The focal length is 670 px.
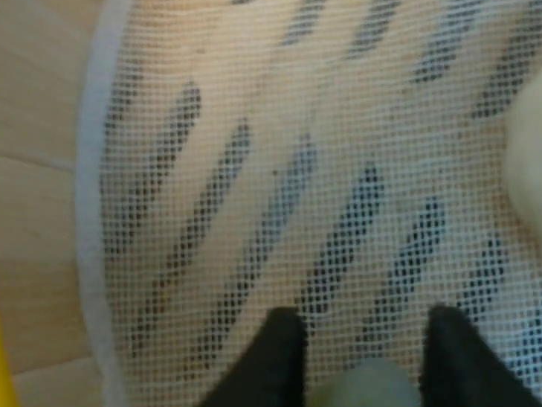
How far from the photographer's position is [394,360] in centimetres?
12.1

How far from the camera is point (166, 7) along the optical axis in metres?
0.14

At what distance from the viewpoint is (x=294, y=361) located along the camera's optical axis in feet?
0.33

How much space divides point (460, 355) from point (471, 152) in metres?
0.04

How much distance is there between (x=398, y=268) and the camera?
0.12 meters

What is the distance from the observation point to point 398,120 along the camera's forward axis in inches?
4.89

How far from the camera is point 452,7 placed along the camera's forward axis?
125 mm

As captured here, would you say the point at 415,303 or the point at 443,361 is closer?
the point at 443,361

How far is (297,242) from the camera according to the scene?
0.13 meters

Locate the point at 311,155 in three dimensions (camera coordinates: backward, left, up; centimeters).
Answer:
(-12.7, -0.8, 0.9)

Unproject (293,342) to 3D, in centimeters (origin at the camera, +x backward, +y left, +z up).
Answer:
(-10.2, -0.3, -2.1)

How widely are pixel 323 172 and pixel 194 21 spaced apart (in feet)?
0.13

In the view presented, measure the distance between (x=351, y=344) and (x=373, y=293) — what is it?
0.033ft

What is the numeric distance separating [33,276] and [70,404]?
0.02m

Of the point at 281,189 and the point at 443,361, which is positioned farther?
the point at 281,189

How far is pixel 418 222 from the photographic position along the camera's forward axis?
0.12 metres
